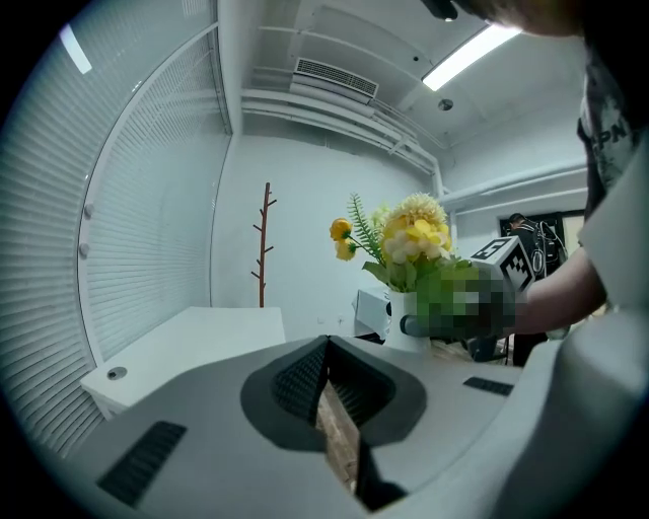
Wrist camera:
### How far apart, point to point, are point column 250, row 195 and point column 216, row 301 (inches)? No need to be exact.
approximately 43 in

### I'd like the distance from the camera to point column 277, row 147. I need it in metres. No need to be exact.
approximately 1.48 m

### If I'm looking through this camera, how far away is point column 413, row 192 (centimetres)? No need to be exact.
approximately 205 cm

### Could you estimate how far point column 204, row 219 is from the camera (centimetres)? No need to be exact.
approximately 98 cm

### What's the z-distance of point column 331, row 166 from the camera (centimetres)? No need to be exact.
approximately 166 cm

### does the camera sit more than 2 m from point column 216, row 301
no

